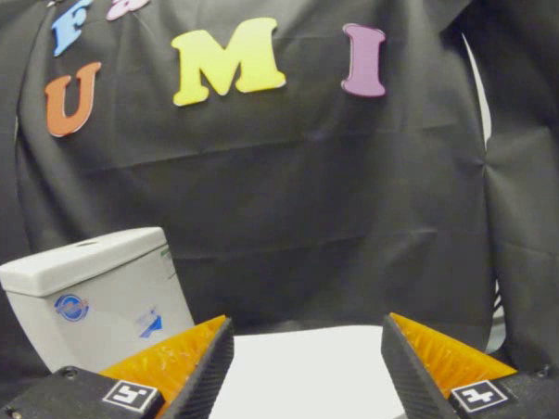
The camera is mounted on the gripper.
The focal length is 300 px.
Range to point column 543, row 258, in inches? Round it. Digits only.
22
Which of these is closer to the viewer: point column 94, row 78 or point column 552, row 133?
point column 552, row 133
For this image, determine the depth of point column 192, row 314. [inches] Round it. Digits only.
45
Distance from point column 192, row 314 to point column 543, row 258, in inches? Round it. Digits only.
51
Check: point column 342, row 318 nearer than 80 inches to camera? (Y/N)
Y
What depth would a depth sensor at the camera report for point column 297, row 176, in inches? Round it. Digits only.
40
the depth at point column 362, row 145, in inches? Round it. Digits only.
38
